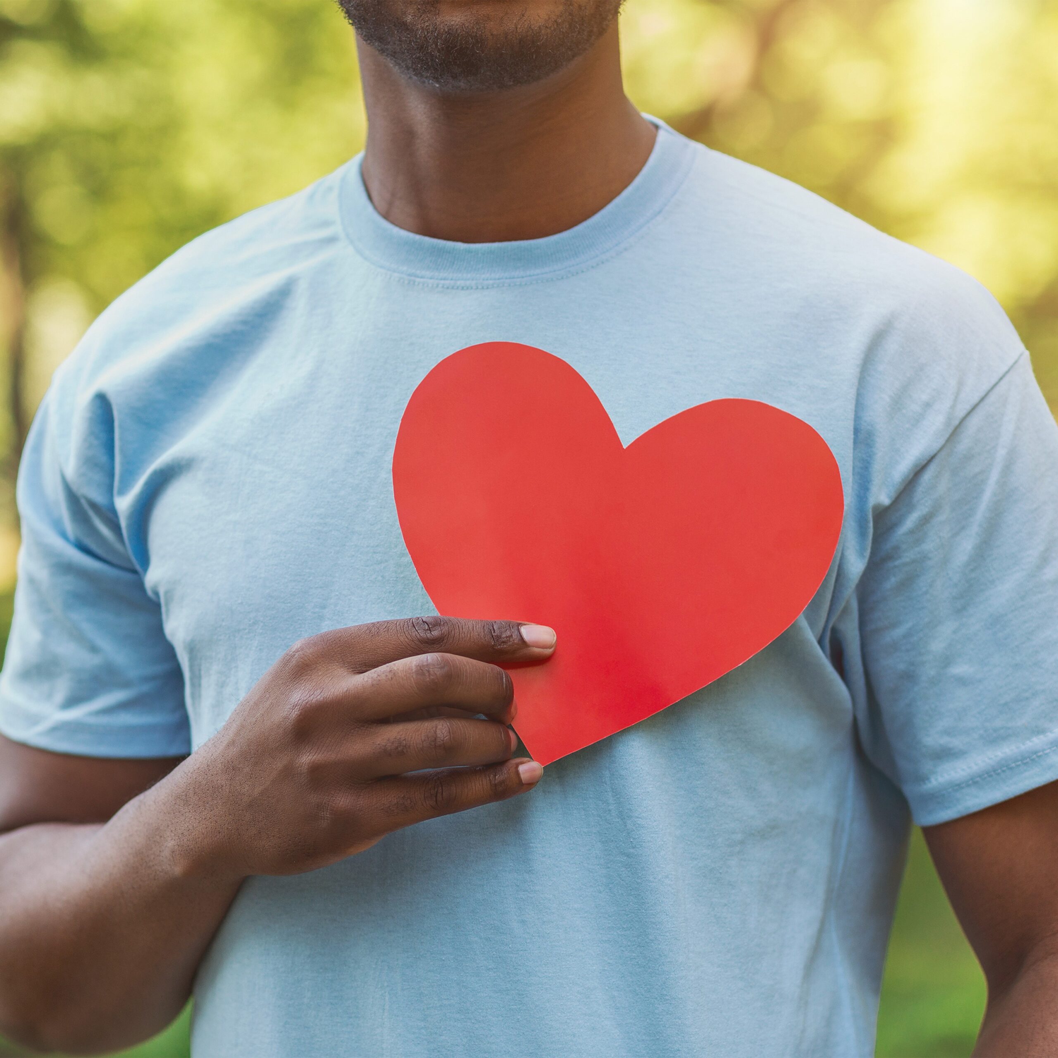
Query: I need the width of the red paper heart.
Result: 18.5 centimeters
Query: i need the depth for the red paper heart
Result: 66.3 centimeters
